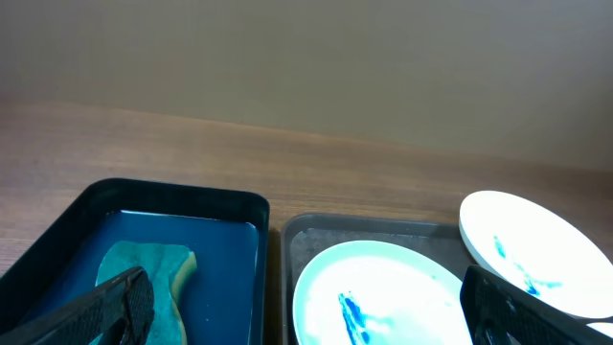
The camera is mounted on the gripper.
> Would lining up on the sponge mean heading right?
no
> Would lining up on the plate located at (377, 295) mean heading right?
yes
> Is the gap between the fingertips and the wet tray located at (313, 231) smaller than 10 centimeters?
no
> how much further forward from fingertips to the sponge
Use cm. Just the number.
13.0
> What's the forward offset of the plate located at (377, 295) from the fingertips along the tool axis? Use cm. Just the number.
14.8
